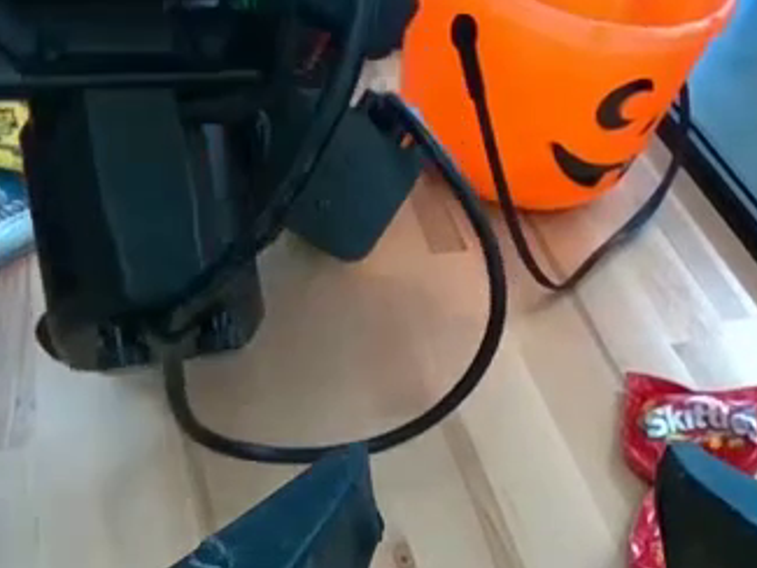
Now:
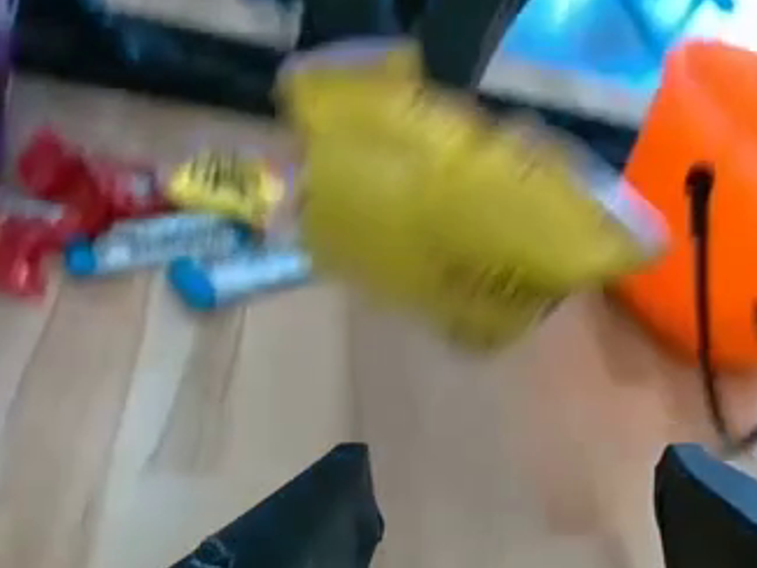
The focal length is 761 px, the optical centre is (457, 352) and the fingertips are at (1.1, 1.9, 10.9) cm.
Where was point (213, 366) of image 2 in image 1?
[4, 333]
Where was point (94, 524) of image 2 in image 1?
out of view
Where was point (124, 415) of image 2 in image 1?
out of view
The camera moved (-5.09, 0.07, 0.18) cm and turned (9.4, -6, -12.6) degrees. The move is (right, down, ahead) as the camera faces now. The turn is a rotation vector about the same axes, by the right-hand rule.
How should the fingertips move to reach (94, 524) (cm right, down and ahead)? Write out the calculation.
In image 1: out of view, so can't triangulate
Estimated depth ≈ 27.8 cm
Right of the camera ≈ -13.4 cm
Down from the camera ≈ 6.4 cm
Offset = (right, down, depth) - fingertips = (-13.4, 6.4, 27.8) - (1.1, 1.9, 10.9) = (-14.5, 4.5, 16.9) cm
If I closed now, would that point be between the fingertips? no
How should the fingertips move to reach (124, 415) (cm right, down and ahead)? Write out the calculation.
In image 1: out of view, so can't triangulate
Estimated depth ≈ 31.4 cm
Right of the camera = (x - centre x) · depth / focal length = (124 - 457) · 31.4 / 761 = -13.7 cm
Down from the camera = (y - centre y) · depth / focal length = (415 - 352) · 31.4 / 761 = 2.6 cm
Offset = (right, down, depth) - fingertips = (-13.7, 2.6, 31.4) - (1.1, 1.9, 10.9) = (-14.8, 0.7, 20.5) cm
If I closed now, would that point be between the fingertips? no
